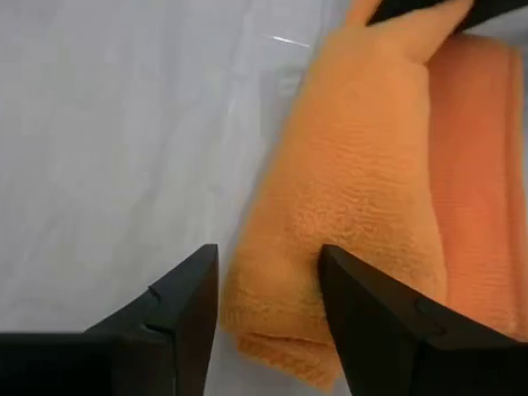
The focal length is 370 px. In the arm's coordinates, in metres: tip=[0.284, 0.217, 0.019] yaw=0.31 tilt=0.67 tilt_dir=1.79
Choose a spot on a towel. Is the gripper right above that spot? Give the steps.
Towel: pixel (358, 169)
Where the gripper would land: (272, 258)
Gap right in the picture: about 0.031 m
Gap up in the picture: about 0.030 m
Picture right, in the arm's axes = (cos(yaw), sin(yaw)) = (cos(0.31), sin(0.31)) = (0.952, 0.305)
Picture up, in the arm's axes = (-sin(yaw), cos(yaw)) = (-0.305, 0.952)
Move = gap right * picture right + gap up * picture up = 0.031 * (0.952, 0.305) + 0.030 * (-0.305, 0.952) = (0.020, 0.038) m
Goal = tip + move = (0.284, 0.217) + (0.020, 0.038) = (0.304, 0.255) m
Distance to move = sqrt(0.020^2 + 0.038^2) = 0.043 m
Lined up (within 0.02 m)? 0.043 >= 0.02, so no
